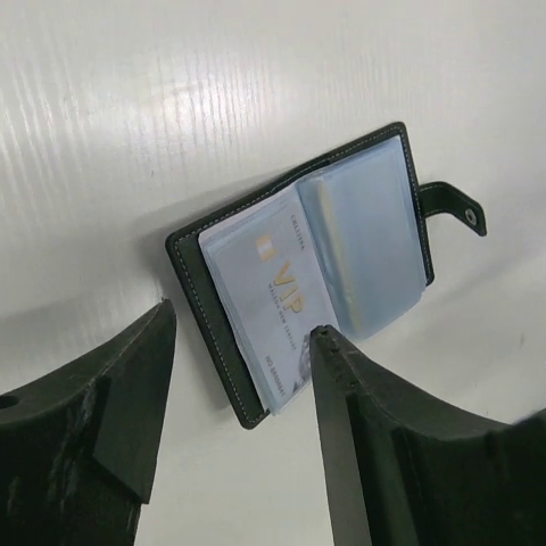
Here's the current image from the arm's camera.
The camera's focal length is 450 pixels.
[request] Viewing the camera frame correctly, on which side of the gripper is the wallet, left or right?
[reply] right
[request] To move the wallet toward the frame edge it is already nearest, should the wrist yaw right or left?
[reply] left
